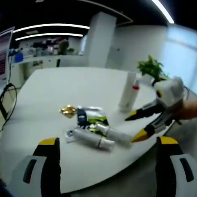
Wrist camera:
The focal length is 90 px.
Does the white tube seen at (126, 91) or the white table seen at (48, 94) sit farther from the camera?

The white table

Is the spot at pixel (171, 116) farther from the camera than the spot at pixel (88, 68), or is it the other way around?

The spot at pixel (88, 68)

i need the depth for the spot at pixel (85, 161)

0.183 metres

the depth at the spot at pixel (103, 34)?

2.272 metres

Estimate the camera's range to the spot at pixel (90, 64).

2.766 metres

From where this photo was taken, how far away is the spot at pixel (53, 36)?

3.591 metres

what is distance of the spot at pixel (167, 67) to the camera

1.655 metres

